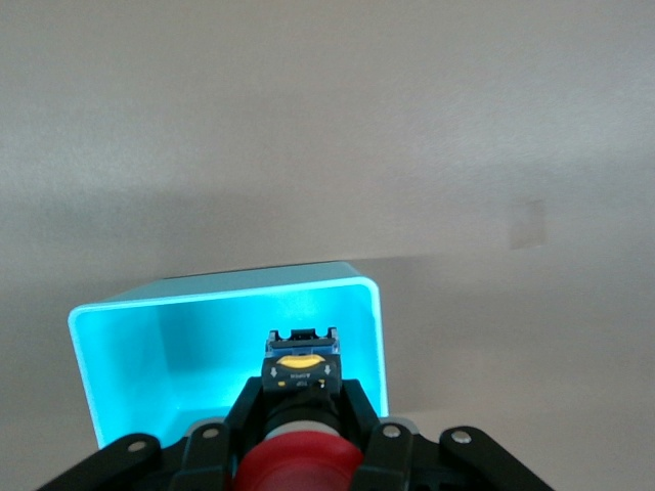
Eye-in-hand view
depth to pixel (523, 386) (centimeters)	27.3
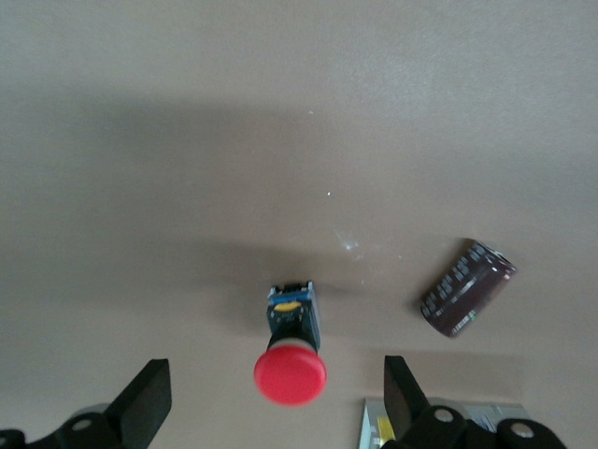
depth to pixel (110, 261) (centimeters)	25.0
